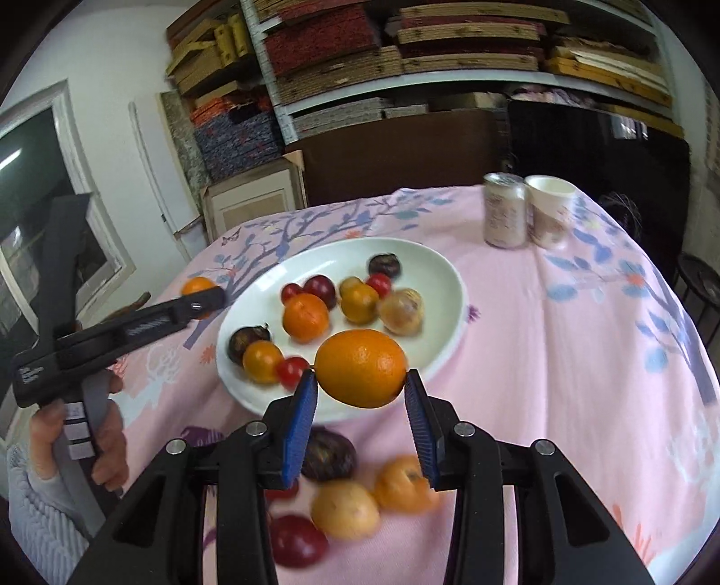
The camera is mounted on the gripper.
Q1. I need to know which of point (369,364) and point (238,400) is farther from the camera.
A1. point (238,400)

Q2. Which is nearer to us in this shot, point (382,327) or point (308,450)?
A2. point (308,450)

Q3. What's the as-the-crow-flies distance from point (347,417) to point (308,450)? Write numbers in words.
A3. four centimetres

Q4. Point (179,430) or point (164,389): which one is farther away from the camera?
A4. point (164,389)

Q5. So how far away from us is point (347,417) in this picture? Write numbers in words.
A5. seventeen centimetres

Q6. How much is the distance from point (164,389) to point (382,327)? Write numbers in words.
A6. twenty-eight centimetres

